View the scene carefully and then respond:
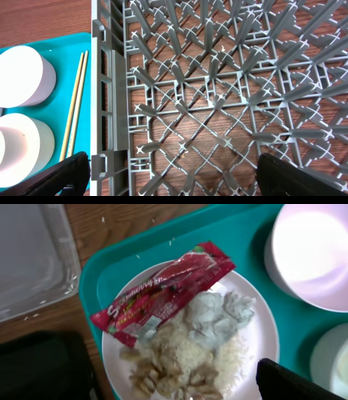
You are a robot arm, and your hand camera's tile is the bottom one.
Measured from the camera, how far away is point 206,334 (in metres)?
0.165

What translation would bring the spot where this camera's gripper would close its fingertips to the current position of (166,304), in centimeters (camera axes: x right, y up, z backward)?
(-0.7, 3.2, -8.2)

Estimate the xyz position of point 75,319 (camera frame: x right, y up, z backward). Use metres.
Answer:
(-0.124, -0.022, -0.220)

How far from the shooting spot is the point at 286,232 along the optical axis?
19.1cm

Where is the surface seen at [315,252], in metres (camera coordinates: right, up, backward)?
(0.154, 0.055, -0.191)

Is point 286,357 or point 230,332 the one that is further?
point 286,357

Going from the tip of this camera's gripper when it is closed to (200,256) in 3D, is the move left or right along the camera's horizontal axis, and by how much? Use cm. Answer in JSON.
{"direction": "right", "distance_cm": 2.6}

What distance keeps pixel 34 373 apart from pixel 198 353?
0.689 ft

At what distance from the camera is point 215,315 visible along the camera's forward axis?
167mm

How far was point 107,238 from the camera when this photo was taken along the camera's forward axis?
0.215 meters

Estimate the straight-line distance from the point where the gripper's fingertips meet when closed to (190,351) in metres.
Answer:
0.098

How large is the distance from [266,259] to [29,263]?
0.908 ft

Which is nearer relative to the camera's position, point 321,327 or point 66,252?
point 321,327

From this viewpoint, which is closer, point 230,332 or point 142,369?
point 230,332

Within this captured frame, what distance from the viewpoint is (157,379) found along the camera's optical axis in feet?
0.645

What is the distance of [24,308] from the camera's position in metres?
0.221

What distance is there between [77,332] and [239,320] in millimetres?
191

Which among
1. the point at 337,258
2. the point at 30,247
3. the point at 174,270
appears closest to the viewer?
the point at 174,270

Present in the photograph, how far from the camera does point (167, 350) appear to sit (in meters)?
0.191

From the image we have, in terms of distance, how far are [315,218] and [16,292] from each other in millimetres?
355

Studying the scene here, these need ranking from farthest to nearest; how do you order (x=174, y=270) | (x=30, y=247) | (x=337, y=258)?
1. (x=30, y=247)
2. (x=337, y=258)
3. (x=174, y=270)

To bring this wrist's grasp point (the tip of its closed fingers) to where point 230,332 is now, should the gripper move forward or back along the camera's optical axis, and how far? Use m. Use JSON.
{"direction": "forward", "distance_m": 0.074}

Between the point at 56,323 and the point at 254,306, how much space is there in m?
0.239

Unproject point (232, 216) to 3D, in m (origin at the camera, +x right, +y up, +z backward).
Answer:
(0.066, 0.098, -0.199)

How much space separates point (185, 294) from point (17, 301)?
0.693ft

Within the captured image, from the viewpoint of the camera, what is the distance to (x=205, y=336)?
0.166 metres

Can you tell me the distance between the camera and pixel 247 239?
0.199 meters
